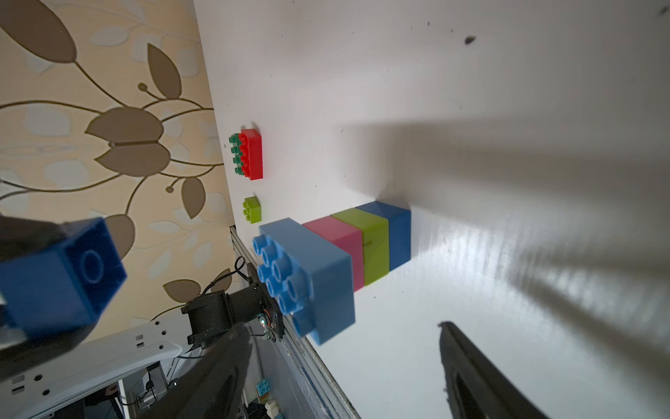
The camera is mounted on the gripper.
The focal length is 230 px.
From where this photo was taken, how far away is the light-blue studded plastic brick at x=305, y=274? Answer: 0.089 m
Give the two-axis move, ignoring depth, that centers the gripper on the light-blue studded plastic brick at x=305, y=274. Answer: 0.013 m left, 0.027 m up
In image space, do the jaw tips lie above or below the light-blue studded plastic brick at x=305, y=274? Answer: below
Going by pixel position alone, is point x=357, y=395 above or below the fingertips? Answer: below
